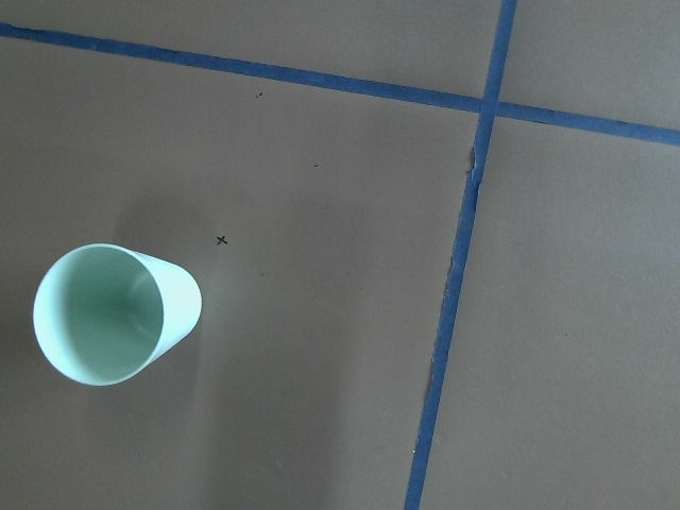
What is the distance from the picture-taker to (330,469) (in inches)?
13.33

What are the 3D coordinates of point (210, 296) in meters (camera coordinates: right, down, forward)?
(-0.092, 0.031, 0.347)

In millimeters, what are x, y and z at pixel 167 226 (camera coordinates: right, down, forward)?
(-124, -19, 350)

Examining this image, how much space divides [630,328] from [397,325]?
0.504 ft

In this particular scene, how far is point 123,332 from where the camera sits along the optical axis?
1.098ft

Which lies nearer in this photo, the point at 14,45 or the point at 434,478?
the point at 434,478

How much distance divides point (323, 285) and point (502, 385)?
13.8cm

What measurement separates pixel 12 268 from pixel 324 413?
0.250 meters

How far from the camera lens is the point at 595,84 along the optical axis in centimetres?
33.0

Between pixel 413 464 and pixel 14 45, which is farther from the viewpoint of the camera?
pixel 14 45

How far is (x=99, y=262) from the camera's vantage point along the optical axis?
29.1cm

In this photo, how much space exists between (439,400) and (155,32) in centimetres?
32.8

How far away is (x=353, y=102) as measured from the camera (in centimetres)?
34.2

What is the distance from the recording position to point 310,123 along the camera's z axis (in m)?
0.344

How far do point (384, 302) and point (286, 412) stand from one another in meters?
0.103

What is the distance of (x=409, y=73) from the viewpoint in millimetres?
339

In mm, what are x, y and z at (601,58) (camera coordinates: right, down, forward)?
(175, -131, 330)

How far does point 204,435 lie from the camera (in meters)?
0.345

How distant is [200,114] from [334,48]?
0.105 metres

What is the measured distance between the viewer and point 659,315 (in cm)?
32.4
